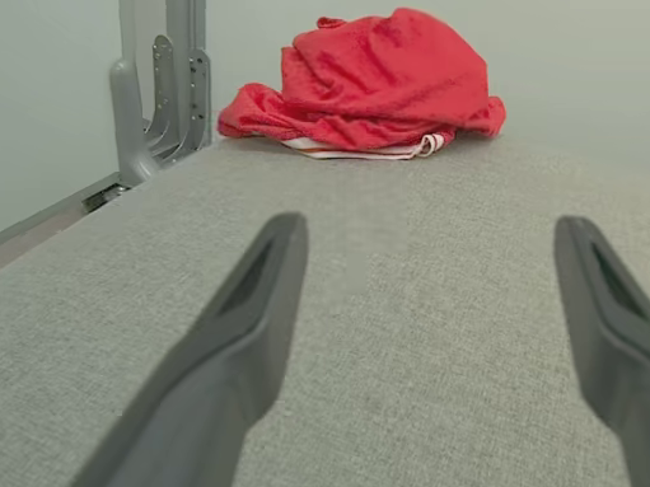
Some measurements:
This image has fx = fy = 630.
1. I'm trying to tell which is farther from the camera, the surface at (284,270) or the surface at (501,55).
surface at (501,55)
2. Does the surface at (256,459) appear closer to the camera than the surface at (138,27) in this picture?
yes
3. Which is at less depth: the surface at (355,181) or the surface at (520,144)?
surface at (355,181)
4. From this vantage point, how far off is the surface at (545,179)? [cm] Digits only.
43.6
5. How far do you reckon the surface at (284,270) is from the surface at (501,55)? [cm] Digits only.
75.3
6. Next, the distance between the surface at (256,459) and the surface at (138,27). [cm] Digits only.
79.9
